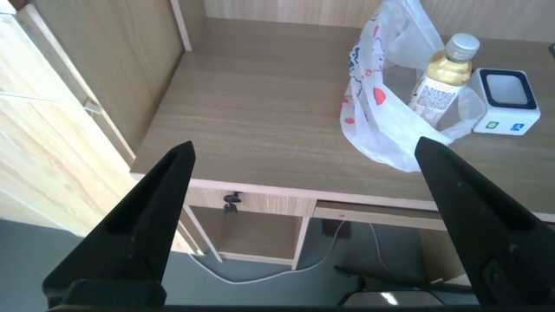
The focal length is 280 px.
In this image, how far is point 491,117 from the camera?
1.641 ft

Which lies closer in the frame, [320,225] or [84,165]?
[84,165]

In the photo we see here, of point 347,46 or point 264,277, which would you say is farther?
point 264,277

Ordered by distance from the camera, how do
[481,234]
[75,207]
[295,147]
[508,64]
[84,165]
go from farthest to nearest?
[75,207], [508,64], [84,165], [295,147], [481,234]

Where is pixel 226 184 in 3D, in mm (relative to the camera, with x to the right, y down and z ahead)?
(-78, 35, 460)

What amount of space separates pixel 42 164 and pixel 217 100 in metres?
0.373

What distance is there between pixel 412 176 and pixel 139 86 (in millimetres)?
490

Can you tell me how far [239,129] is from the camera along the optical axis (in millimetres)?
519

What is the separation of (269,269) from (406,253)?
1.718 feet

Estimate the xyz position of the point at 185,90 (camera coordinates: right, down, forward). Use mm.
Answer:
(-180, -141, 570)

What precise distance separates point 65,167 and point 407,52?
0.721 metres

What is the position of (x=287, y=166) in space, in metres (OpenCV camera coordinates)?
(0.018, 0.008, 0.477)

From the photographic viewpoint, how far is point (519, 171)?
1.613 ft

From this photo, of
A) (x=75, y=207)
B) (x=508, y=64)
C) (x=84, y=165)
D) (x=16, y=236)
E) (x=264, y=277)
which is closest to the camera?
(x=84, y=165)

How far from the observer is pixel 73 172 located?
1.899 ft

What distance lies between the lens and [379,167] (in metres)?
0.482

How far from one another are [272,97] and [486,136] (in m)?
0.406

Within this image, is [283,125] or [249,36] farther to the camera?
[249,36]

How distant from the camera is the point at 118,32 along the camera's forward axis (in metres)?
0.433

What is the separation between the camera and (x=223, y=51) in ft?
2.113

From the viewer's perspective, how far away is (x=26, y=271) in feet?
3.501

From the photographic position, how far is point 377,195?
453 mm

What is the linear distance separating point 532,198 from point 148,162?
62.5 centimetres
